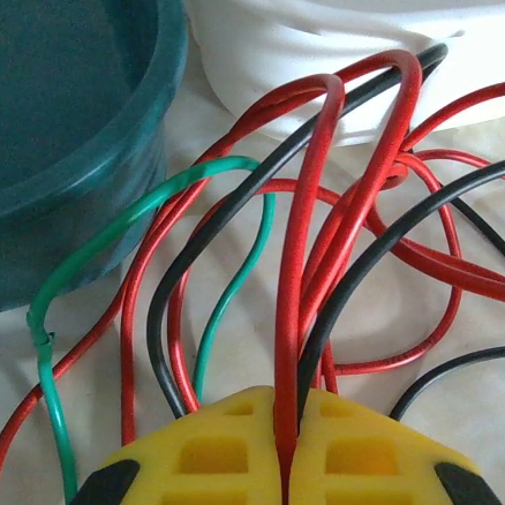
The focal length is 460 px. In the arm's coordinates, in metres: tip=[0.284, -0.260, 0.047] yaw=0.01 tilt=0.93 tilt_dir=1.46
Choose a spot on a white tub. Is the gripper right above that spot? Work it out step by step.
White tub: at (270, 25)
Going straight down, the gripper lands at: (285, 413)
Gap right in the image: about -0.008 m
Gap up in the image: about 0.081 m
Image right, in the arm's axes = (cos(yaw), sin(yaw)) = (cos(0.01), sin(0.01)) = (1.000, 0.010)
Image up, in the arm's axes = (-sin(yaw), cos(yaw)) = (-0.010, 1.000)
Move = gap right * image right + gap up * image up = -0.008 * (1.000, 0.010) + 0.081 * (-0.010, 1.000) = (-0.009, 0.081) m
Goal = tip + move = (0.284, -0.260) + (-0.009, 0.081) = (0.275, -0.179) m
Length of the move = sqrt((-0.009)^2 + 0.081^2) = 0.081 m
Lined up (within 0.02 m)? 0.081 >= 0.02, so no
